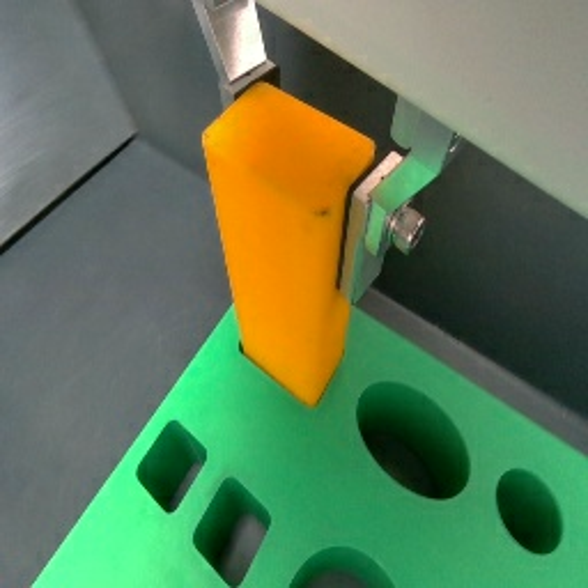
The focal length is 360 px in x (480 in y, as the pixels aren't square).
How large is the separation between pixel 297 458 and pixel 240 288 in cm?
6.9

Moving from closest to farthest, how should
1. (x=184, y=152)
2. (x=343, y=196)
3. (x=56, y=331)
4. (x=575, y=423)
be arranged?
(x=343, y=196), (x=575, y=423), (x=56, y=331), (x=184, y=152)

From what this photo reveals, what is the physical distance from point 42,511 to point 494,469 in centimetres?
25.4

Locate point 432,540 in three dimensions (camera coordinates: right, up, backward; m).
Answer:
(0.062, -0.079, -0.152)

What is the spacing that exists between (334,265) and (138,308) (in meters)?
0.205

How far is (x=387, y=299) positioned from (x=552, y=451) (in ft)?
0.410

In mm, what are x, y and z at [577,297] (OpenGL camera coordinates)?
(165, -2, -202)

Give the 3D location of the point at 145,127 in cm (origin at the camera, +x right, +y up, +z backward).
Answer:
(-15.0, 13.2, -37.7)

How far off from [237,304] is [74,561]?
113mm

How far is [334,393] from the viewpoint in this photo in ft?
0.634

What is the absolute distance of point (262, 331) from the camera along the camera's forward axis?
17.7 centimetres

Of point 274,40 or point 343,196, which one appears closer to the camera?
point 343,196

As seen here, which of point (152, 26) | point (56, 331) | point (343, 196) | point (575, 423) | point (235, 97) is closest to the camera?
point (343, 196)

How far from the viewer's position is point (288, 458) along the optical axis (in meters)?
0.178

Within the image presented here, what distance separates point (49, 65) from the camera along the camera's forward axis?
355 mm

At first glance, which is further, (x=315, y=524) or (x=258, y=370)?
(x=258, y=370)

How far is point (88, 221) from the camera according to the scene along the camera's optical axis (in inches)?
13.21

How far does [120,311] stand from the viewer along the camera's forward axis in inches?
11.15

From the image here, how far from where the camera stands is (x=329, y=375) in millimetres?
191

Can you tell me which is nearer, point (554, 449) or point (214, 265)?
point (554, 449)

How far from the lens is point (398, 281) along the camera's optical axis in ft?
0.871

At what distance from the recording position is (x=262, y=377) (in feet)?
0.656
